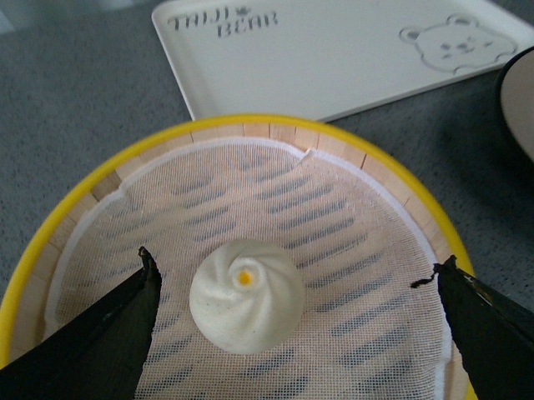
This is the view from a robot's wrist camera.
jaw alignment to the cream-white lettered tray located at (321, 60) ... 2in right, then 1in up
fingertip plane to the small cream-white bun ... 1in
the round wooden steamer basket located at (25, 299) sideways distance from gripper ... 5in left
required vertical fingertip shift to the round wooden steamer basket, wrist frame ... 2in down
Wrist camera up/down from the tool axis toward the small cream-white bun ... down
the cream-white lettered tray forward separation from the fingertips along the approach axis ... 12in
